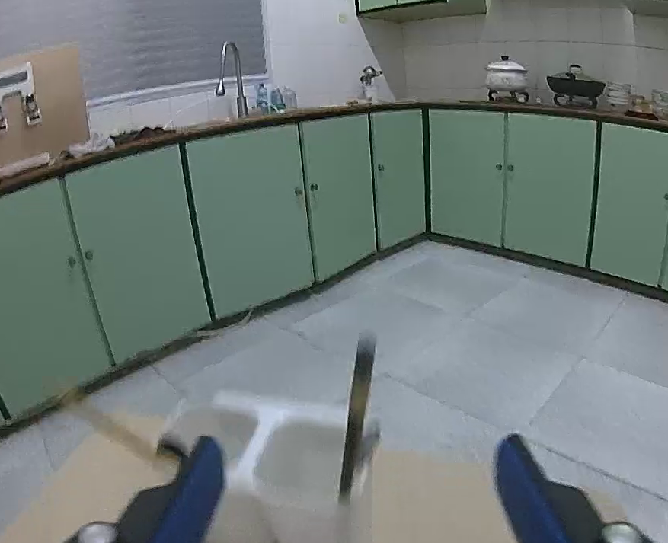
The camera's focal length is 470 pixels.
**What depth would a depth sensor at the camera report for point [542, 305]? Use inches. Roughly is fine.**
70 inches

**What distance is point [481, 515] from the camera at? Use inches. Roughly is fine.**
14 inches

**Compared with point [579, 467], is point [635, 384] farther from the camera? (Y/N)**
Y

